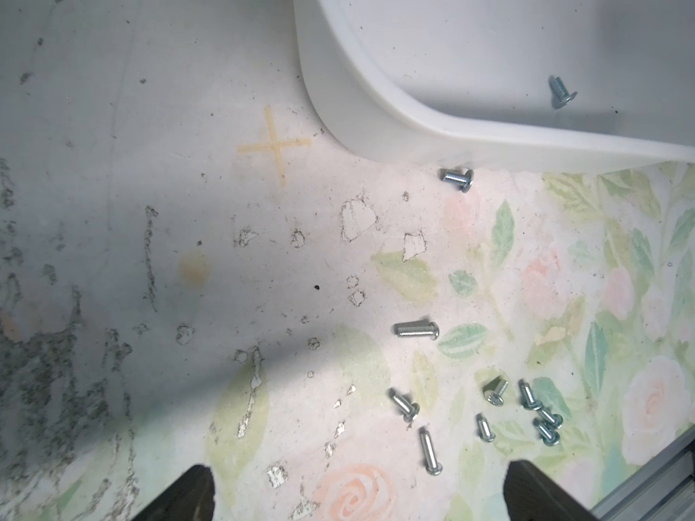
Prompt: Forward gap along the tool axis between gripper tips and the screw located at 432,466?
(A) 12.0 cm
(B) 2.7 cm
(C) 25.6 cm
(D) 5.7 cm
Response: (D) 5.7 cm

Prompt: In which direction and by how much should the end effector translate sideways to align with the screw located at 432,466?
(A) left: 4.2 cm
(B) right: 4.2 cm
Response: (B) right: 4.2 cm

